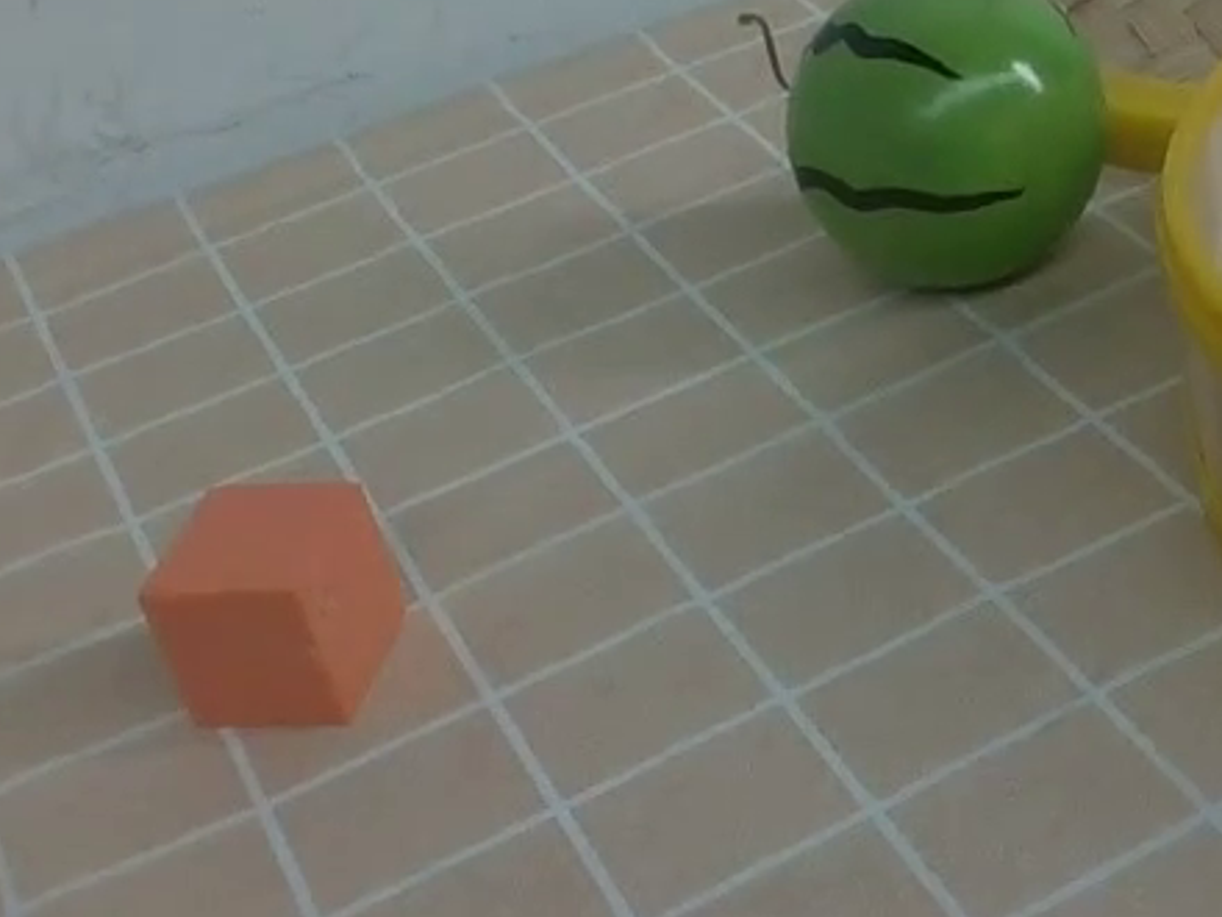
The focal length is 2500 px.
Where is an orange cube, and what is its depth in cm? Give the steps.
Location: (270, 596)
Edge pixels: (143, 609), (409, 600)
Apparent span = √((409 - 143)² + (609 - 600)²) = 266 px
Physical span ≈ 5.4 cm
Depth = focal length · physical span / apparent span = 2500 · 5.4 / 266 = 50.8 cm
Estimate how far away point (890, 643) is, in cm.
49.7
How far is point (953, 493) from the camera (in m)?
0.54
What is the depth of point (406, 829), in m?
0.47
